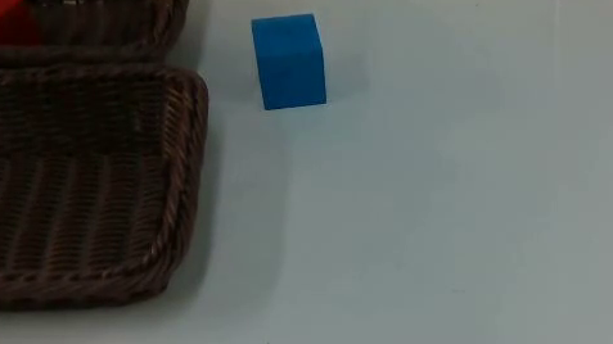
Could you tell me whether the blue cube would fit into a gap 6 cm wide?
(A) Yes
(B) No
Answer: A
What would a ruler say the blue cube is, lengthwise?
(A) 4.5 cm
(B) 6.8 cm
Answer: B
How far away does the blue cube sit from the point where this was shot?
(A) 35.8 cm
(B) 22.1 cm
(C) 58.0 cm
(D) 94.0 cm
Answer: C
